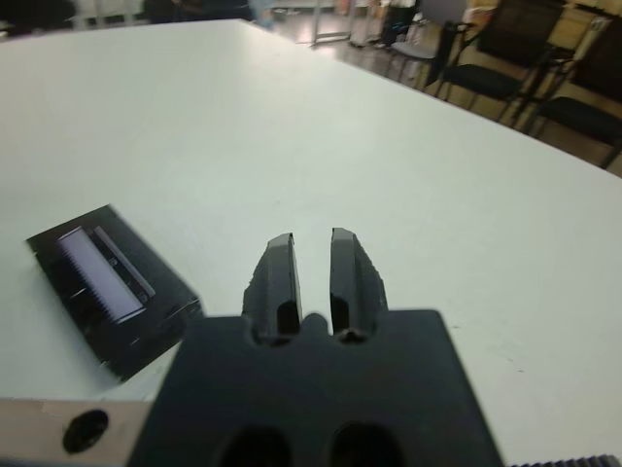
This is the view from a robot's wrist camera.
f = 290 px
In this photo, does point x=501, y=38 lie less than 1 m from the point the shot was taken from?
no

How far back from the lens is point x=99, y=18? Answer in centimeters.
283.7 cm

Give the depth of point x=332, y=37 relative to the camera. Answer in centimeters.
383.8 cm

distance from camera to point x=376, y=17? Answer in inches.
158.4 in

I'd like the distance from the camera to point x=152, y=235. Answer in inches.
8.9 in

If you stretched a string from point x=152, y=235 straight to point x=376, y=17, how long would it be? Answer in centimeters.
507.5 cm

